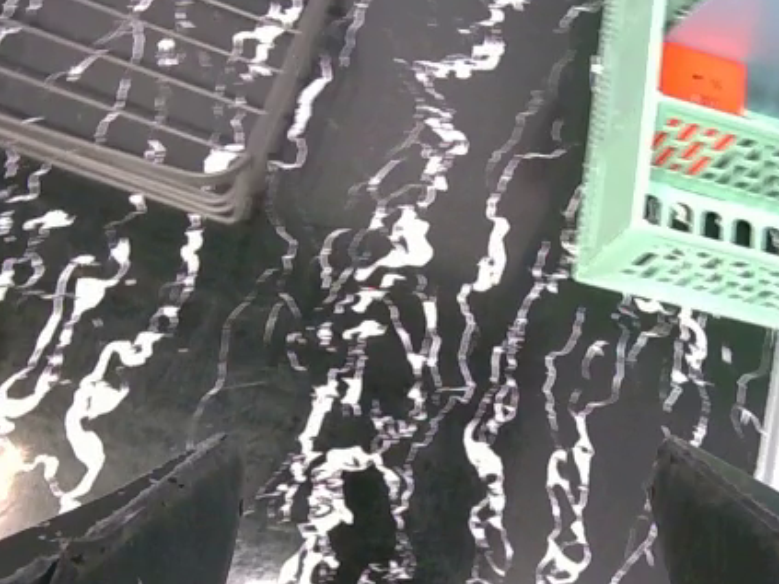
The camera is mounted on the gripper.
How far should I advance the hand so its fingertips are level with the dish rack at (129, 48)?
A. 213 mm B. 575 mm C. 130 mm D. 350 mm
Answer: D
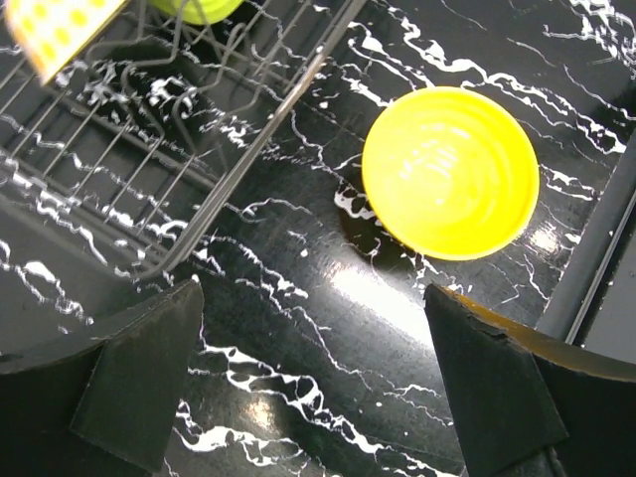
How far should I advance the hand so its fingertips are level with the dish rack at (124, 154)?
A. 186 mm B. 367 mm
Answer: A
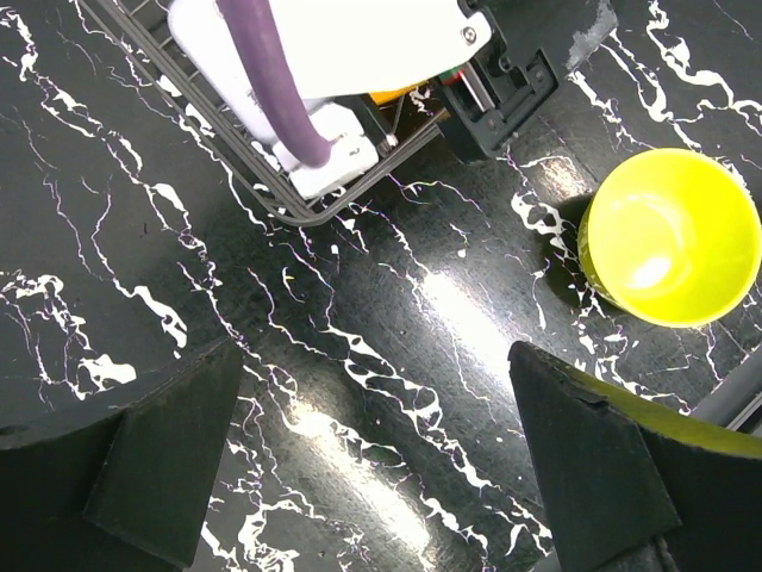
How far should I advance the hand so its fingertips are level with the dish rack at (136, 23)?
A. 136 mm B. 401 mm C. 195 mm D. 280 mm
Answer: D
